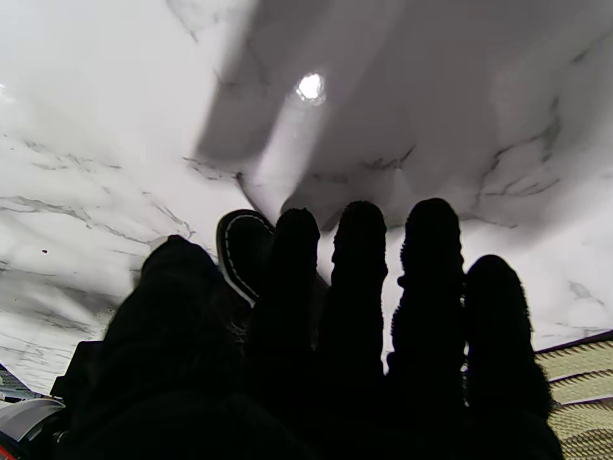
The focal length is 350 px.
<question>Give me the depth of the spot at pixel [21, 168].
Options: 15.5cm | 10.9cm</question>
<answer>15.5cm</answer>
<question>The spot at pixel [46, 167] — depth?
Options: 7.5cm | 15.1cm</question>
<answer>15.1cm</answer>
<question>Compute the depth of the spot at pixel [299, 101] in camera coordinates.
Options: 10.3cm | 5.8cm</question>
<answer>10.3cm</answer>
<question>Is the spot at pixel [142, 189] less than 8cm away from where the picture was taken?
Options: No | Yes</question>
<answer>No</answer>
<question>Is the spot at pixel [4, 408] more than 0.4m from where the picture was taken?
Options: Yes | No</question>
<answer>No</answer>
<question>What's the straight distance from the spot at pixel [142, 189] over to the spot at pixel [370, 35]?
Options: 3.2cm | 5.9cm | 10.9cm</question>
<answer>10.9cm</answer>
